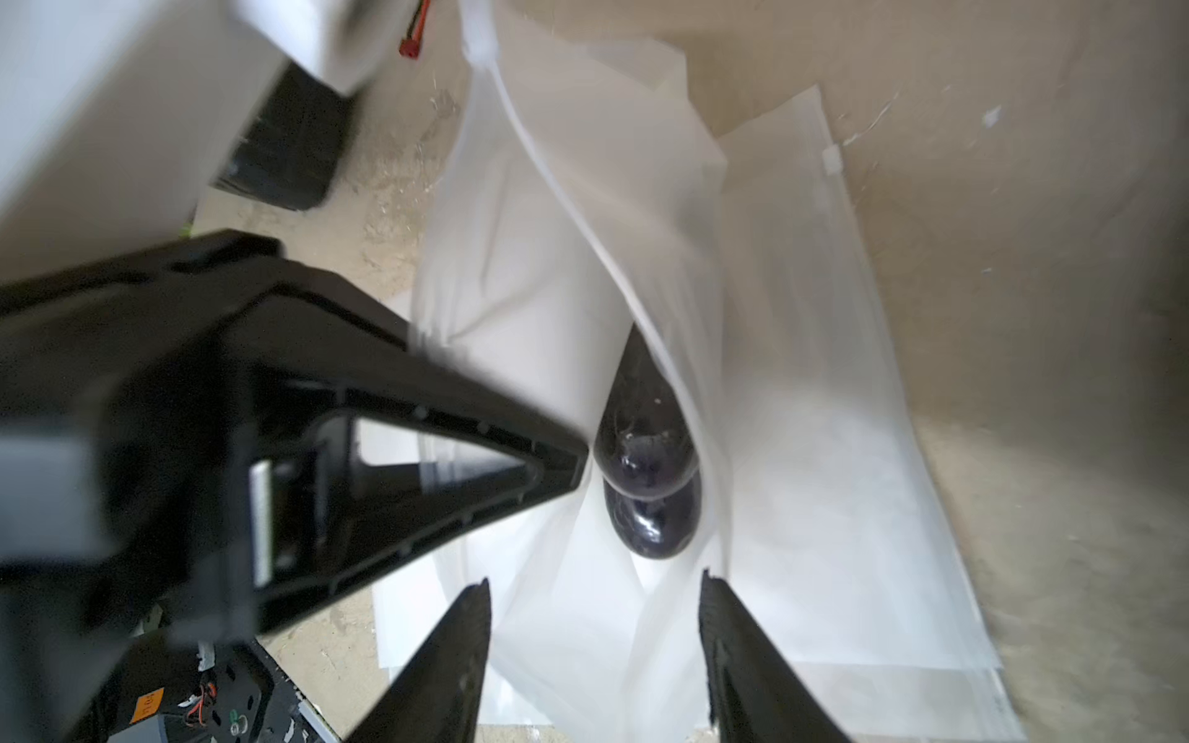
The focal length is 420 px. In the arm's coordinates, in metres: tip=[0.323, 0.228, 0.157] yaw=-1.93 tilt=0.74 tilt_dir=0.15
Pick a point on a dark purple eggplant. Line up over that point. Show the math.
Dark purple eggplant: at (647, 462)
Going straight down, the gripper lands at: (655, 555)
Gap right in the picture ≈ 0.005 m
Gap up in the picture ≈ 0.030 m
Picture right, in the arm's axes = (cos(yaw), sin(yaw)) = (cos(-1.93), sin(-1.93)) = (-0.352, -0.936)
Picture up, in the arm's axes = (-sin(yaw), cos(yaw)) = (0.936, -0.352)
Move = gap right * picture right + gap up * picture up = 0.005 * (-0.352, -0.936) + 0.030 * (0.936, -0.352) = (0.026, -0.015) m
New position = tip + move = (0.323, 0.228) + (0.026, -0.015) = (0.349, 0.213) m
Length of the move = sqrt(0.026^2 + (-0.015)^2) = 0.030 m
Lined up before moving (within 0.02 m)? 0.030 >= 0.02, so no
